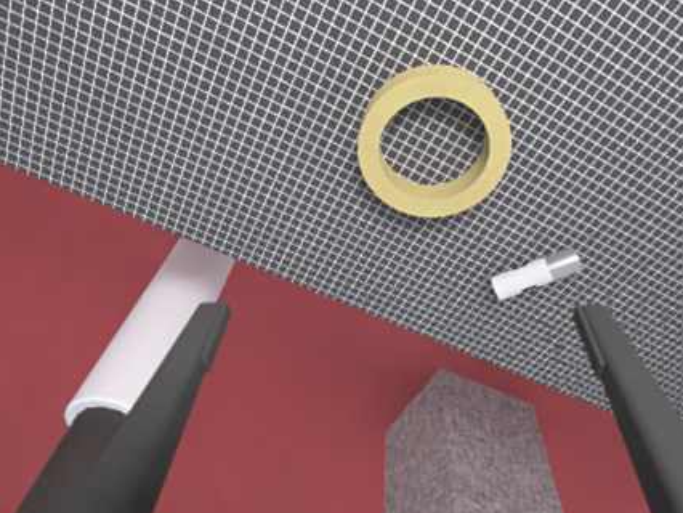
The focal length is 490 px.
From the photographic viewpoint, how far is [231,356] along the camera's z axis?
6.116ft

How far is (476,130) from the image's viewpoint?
0.343 m

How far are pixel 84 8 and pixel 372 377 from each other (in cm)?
168.4

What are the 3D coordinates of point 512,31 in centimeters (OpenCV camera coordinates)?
(11.0, -14.5, 30.2)

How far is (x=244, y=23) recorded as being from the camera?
0.318 meters

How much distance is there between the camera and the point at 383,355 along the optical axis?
1794mm

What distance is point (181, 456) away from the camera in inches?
88.69

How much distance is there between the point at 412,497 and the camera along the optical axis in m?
1.632

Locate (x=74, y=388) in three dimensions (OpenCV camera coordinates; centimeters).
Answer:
(-102.6, 50.9, 204.1)

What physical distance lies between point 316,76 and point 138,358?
1.278 feet

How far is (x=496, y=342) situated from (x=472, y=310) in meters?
0.047

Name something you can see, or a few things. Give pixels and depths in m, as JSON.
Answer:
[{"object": "battery", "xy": [536, 273], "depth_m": 0.387}]

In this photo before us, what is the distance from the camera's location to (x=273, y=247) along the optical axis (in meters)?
0.419

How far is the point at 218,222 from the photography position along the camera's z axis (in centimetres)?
40.9
